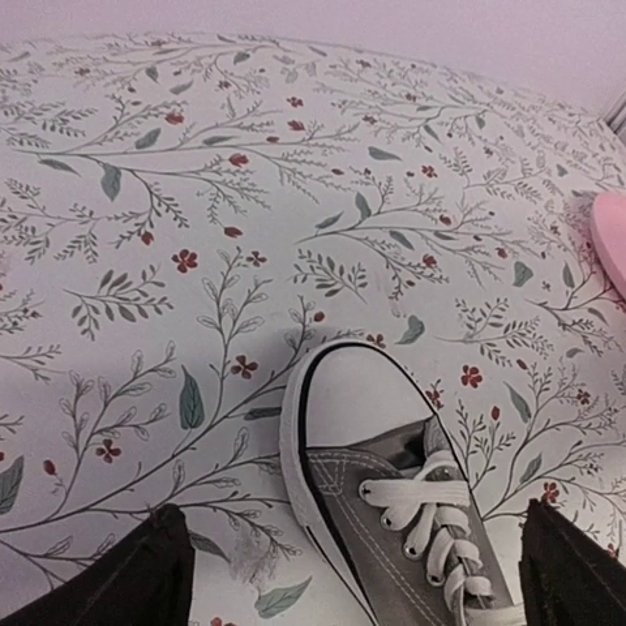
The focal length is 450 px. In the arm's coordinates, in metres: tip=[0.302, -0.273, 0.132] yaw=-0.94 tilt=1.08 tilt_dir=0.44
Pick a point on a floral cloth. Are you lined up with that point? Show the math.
Floral cloth: pixel (178, 211)
Where the gripper would land if it went straight down: (272, 551)
Error right in the image ~ -0.084 m
Error up in the image ~ 0.200 m
Image right, in the arm's axes = (cos(yaw), sin(yaw)) = (cos(-0.94), sin(-0.94)) = (0.590, -0.808)
Image up, in the arm's axes = (-sin(yaw), cos(yaw)) = (0.808, 0.590)
Move = error right * image right + error up * image up = -0.084 * (0.590, -0.808) + 0.200 * (0.808, 0.590) = (0.112, 0.186) m
Goal = tip + move = (0.302, -0.273) + (0.112, 0.186) = (0.414, -0.087) m
Distance to move = sqrt(0.112**2 + 0.186**2) = 0.217 m
Lined up (within 0.02 m)? 0.217 >= 0.02, so no
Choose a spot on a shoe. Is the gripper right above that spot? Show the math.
Shoe: pixel (380, 496)
Where the gripper would land if it went straight down: (272, 551)
Error right in the image ~ 0.035 m
Error up in the image ~ 0.023 m
Image right, in the arm's axes = (cos(yaw), sin(yaw)) = (cos(-0.94), sin(-0.94)) = (0.590, -0.808)
Image up, in the arm's axes = (-sin(yaw), cos(yaw)) = (0.808, 0.590)
Move = error right * image right + error up * image up = 0.035 * (0.590, -0.808) + 0.023 * (0.808, 0.590) = (0.039, -0.015) m
Goal = tip + move = (0.302, -0.273) + (0.039, -0.015) = (0.341, -0.288) m
Distance to move = sqrt(0.039**2 + (-0.015)**2) = 0.042 m
Lined up (within 0.02 m)? 0.042 >= 0.02, so no
